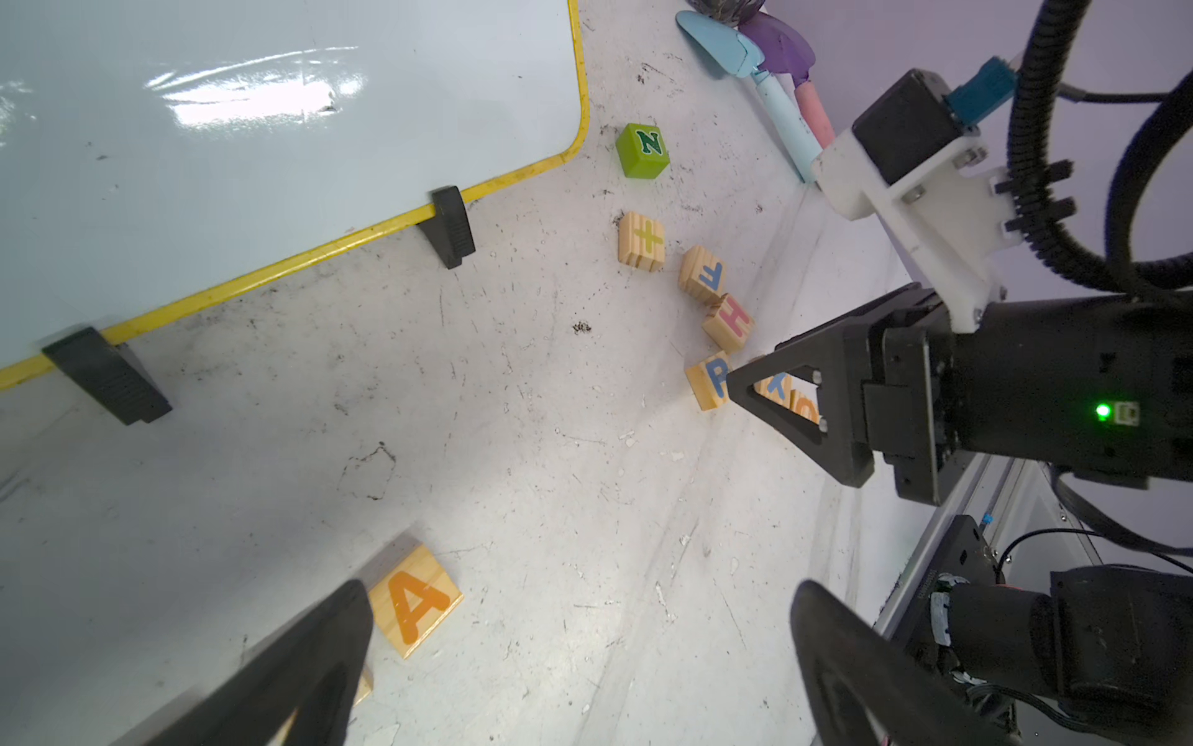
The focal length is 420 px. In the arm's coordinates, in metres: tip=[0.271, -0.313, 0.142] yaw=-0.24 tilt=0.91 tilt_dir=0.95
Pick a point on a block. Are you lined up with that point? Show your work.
Block: at (416, 602)
Spot straight below the gripper: (473, 568)
Offset right in the picture: about -0.025 m
Offset up in the picture: about -0.010 m
Picture right, in the arm's axes = (cos(yaw), sin(yaw)) = (cos(-0.24), sin(-0.24)) = (0.971, -0.238)
Picture up, in the arm's axes = (-sin(yaw), cos(yaw)) = (0.238, 0.971)
Move = offset right * picture right + offset up * picture up = -0.025 * (0.971, -0.238) + (-0.010) * (0.238, 0.971) = (-0.027, -0.004) m
Goal = tip + move = (0.271, -0.313) + (-0.027, -0.004) = (0.244, -0.317) m
Length of the move = sqrt((-0.027)^2 + (-0.004)^2) = 0.027 m
Lined up (within 0.02 m)? 0.027 >= 0.02, so no
